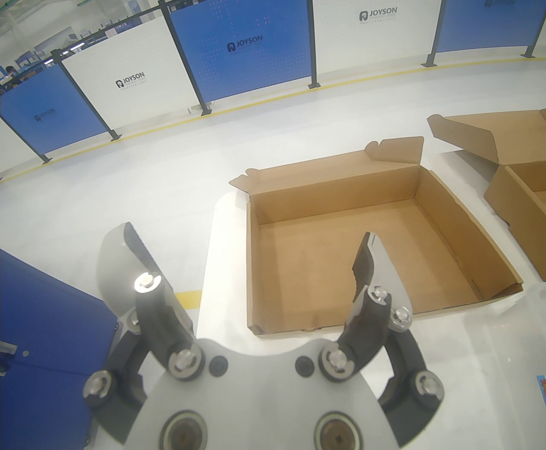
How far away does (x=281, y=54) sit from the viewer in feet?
7.963

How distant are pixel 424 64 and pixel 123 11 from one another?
3.786 m

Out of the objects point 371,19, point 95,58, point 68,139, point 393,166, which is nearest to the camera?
point 393,166

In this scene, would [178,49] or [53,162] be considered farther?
[53,162]

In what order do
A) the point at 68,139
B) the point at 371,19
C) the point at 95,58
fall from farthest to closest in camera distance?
the point at 68,139, the point at 95,58, the point at 371,19

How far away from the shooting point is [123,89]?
264.0 centimetres

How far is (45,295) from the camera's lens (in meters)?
0.733

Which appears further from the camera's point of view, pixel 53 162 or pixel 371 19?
pixel 53 162

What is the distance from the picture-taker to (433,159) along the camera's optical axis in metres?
0.438

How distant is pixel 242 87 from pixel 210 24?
0.755 m

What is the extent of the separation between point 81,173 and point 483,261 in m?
3.614

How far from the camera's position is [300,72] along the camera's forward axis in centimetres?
260.7

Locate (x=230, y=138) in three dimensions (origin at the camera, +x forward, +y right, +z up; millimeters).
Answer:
(2257, -383, 965)

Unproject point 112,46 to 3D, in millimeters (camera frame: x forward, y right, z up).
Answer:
(2236, -1819, 2148)

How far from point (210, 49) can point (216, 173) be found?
1.711m

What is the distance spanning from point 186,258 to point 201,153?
1316 millimetres

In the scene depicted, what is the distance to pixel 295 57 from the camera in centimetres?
246.2

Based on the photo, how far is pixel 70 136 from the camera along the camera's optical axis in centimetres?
308.3

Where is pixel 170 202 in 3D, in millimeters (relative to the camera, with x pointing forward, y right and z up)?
(1742, -809, 200)

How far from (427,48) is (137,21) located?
3507mm

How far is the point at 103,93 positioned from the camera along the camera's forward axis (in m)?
2.665

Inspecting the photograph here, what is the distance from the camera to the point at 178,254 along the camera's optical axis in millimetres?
1365

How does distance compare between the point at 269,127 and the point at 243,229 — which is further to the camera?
the point at 269,127
